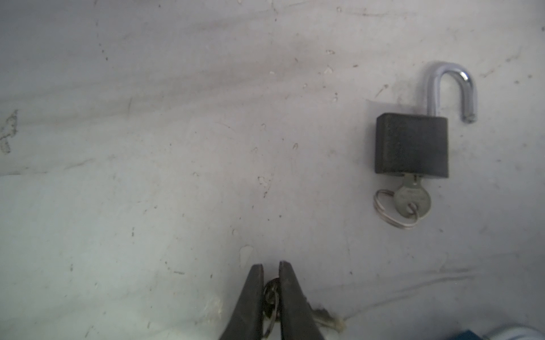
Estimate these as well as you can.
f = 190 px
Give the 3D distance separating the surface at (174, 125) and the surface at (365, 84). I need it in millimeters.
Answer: Roughly 112 mm.
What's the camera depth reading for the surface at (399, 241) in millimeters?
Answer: Roughly 98 mm.
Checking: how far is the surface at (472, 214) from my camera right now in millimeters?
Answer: Roughly 98 mm.
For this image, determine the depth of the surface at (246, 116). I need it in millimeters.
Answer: Roughly 111 mm.
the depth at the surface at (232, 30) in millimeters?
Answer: Roughly 117 mm.
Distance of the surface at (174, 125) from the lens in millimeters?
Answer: Roughly 113 mm.
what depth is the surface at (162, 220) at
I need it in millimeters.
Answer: Roughly 107 mm.
